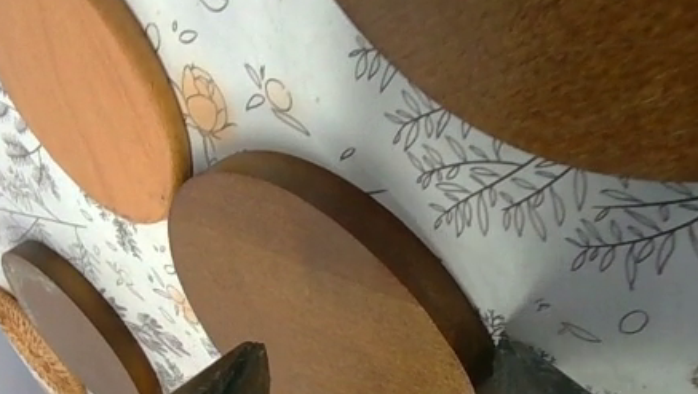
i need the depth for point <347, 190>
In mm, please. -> Approx. 152 mm
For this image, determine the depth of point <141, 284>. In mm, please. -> Approx. 276 mm
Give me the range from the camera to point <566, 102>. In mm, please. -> Approx. 94 mm
